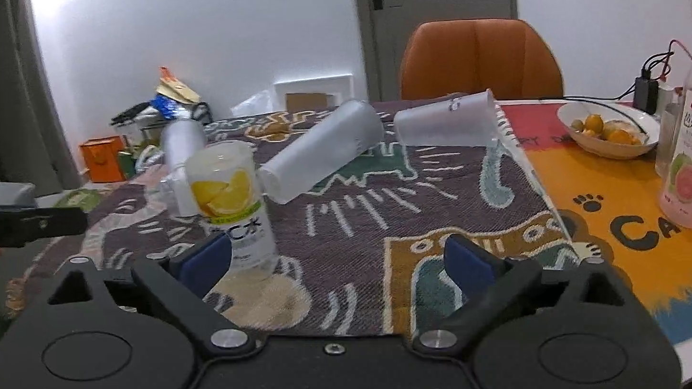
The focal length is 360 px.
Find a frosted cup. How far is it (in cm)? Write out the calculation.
Position in the image: (352, 130)
Edge pixels: (306, 131), (334, 172)
Size in pixels = √((334 − 306)² + (172 − 131)²) = 50 px
Actual size ≈ 6.5 cm
Distance = focal length × actual size ÷ size in pixels = 360 × 6.5 ÷ 50 = 46.8 cm
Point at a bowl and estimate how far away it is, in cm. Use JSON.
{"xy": [575, 110], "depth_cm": 51.4}
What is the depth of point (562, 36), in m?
1.146
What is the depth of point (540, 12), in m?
1.312
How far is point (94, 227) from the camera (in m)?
0.431
